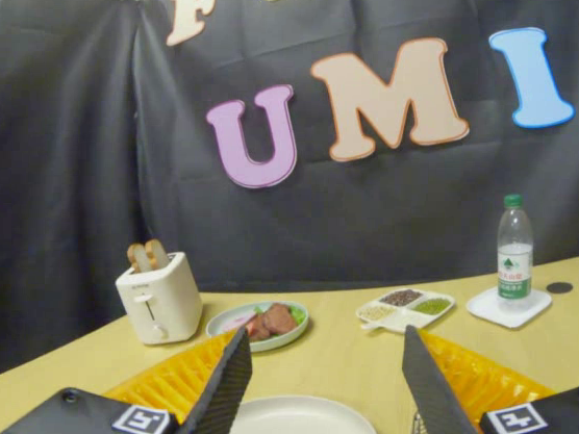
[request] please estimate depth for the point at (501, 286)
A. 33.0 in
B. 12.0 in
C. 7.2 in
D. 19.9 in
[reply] D. 19.9 in
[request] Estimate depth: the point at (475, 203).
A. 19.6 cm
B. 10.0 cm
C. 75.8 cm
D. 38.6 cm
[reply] C. 75.8 cm
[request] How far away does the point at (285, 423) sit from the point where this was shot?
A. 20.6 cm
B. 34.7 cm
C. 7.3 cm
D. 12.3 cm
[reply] B. 34.7 cm
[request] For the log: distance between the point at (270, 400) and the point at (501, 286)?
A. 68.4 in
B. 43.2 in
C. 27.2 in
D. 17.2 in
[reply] D. 17.2 in
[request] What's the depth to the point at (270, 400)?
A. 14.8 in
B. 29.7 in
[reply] A. 14.8 in
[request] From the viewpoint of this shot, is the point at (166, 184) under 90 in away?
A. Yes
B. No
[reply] A. Yes
